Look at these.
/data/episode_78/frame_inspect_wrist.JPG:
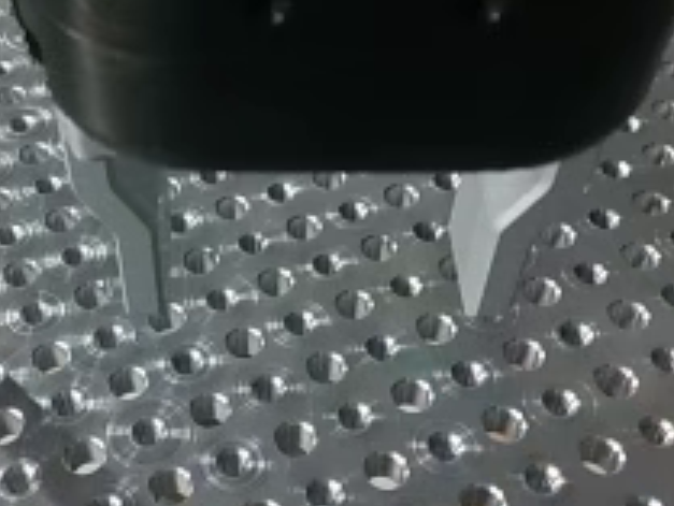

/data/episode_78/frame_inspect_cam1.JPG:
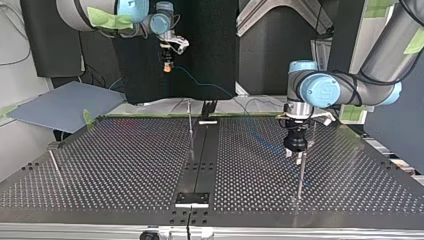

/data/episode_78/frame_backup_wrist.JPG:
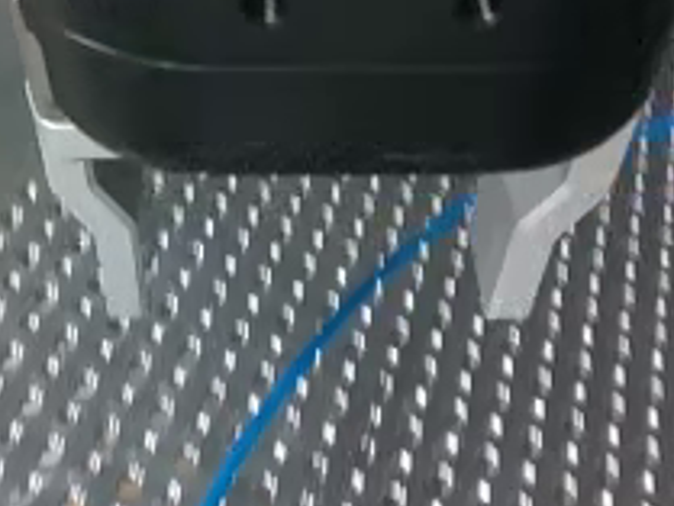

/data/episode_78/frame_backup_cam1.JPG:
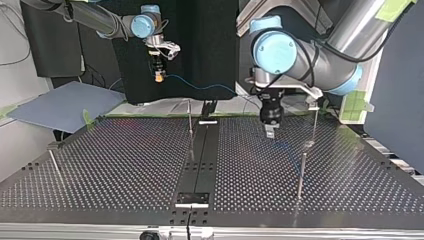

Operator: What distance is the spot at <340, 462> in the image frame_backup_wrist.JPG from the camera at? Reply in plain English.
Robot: It's roughly 34.0 cm from the lens.
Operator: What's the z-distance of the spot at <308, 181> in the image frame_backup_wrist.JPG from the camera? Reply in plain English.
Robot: The depth is 41.8 cm.
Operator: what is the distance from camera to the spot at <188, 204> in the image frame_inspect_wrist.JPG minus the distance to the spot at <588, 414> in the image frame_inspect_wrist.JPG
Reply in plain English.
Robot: 3.8 cm farther.
